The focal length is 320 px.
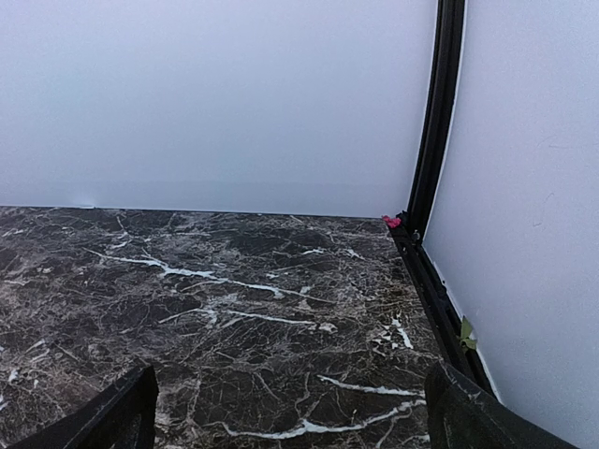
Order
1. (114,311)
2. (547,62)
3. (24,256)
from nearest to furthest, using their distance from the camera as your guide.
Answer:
(547,62) < (114,311) < (24,256)

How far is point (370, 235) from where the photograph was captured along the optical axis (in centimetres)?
43.3

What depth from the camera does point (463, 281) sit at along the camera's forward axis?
1.174 feet

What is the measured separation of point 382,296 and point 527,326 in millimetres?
155

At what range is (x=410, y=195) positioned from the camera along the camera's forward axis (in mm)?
491

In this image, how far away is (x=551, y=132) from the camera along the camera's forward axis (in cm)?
20.6

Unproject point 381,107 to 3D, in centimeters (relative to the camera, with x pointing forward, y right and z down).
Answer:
(42.6, 13.0, -16.9)

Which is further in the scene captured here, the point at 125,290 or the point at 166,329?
the point at 125,290

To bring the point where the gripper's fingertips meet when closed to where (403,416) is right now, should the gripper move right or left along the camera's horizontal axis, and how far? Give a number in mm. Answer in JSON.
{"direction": "right", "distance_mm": 86}

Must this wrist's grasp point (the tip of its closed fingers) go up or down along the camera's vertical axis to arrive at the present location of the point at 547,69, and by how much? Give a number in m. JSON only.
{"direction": "up", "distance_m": 0.191}

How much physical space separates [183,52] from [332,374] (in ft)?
1.422

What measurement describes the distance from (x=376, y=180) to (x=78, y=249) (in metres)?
0.448

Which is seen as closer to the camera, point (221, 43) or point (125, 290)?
point (125, 290)

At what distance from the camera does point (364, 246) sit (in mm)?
409

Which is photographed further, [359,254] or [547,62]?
[359,254]

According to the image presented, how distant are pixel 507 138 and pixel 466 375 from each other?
23.9cm

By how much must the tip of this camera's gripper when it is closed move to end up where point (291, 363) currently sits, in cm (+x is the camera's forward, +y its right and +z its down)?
(15.7, 0.0, 6.3)

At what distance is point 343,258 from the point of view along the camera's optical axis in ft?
1.261

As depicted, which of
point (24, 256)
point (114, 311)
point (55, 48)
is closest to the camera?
point (114, 311)

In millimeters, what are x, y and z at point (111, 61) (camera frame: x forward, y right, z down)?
(388, -269, -247)

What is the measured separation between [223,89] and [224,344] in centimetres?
33.5

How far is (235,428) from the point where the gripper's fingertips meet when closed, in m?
0.143

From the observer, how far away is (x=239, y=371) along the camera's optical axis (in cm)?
24.0

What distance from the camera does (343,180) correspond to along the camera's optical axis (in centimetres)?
48.3

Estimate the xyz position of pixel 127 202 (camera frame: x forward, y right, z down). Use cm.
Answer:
(50.3, -28.0, -3.9)

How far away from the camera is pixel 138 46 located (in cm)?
38.0

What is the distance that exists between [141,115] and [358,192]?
357 millimetres
